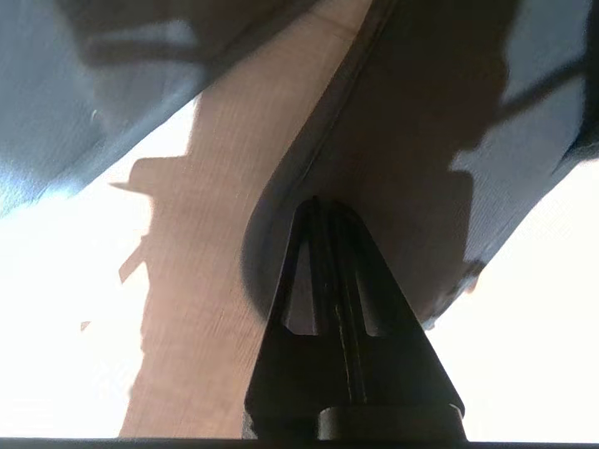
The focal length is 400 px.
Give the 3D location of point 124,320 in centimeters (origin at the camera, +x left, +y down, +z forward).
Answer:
(6.9, 3.8, 15.7)

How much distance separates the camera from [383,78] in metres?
0.137

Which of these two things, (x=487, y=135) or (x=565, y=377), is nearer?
(x=487, y=135)

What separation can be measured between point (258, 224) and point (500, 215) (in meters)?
0.091

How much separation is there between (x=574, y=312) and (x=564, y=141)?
80 mm

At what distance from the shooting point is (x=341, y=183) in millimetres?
147

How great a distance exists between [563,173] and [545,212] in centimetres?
1.6

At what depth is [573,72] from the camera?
138 millimetres

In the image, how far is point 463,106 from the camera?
140 millimetres

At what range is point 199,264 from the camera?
15.4 cm

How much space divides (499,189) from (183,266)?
0.397 ft

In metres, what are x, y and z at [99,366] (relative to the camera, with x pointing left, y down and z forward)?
(0.081, 0.057, 0.161)

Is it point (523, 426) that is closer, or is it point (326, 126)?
point (326, 126)

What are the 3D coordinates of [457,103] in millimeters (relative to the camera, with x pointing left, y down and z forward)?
(-54, -42, 140)

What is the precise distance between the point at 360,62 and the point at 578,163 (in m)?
0.087

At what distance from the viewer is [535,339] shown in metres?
0.181

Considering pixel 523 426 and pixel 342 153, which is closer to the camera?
pixel 342 153

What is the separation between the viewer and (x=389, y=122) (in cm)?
14.1

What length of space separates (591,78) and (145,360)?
19.7cm

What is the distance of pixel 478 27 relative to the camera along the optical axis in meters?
0.133

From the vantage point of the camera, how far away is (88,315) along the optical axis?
0.508 ft
